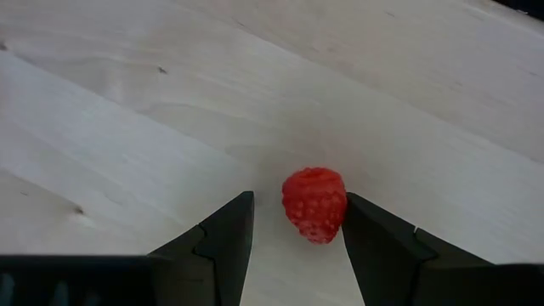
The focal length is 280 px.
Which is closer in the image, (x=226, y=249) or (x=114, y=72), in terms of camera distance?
(x=226, y=249)

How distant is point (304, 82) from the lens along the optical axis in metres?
0.110

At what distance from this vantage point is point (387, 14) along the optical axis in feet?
0.348

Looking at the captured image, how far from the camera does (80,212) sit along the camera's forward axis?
4.67 inches

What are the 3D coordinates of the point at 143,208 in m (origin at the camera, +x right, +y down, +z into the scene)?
(-0.056, 0.022, 0.117)

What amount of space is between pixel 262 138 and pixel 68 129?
8.4cm

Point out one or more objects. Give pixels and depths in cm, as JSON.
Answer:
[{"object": "red raspberry-like fruit", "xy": [314, 204], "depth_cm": 9.5}]

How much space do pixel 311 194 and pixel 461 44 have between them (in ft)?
0.270

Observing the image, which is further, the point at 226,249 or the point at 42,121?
the point at 42,121

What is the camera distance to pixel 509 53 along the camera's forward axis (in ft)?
0.342

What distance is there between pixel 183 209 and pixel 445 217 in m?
0.107

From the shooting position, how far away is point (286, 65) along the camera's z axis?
0.360 feet

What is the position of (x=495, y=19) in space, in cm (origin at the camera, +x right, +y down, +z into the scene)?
(8.4, -5.2, 10.4)

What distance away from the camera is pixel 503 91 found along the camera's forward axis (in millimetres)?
105

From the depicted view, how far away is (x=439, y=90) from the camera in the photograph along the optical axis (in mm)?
107

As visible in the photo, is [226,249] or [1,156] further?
[1,156]

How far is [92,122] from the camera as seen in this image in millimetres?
116

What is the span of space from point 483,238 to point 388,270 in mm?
66
